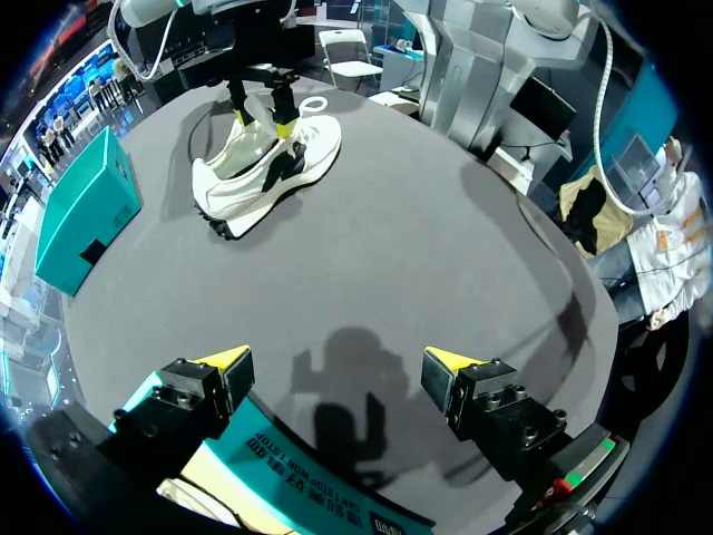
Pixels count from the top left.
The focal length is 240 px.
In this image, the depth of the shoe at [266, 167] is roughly 28.4 cm.
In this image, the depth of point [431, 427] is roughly 23.2 cm.
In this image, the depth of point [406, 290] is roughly 30.6 cm.
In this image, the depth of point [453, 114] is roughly 62.3 cm.
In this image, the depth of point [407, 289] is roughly 30.7 cm.
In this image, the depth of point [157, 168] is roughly 39.5 cm.
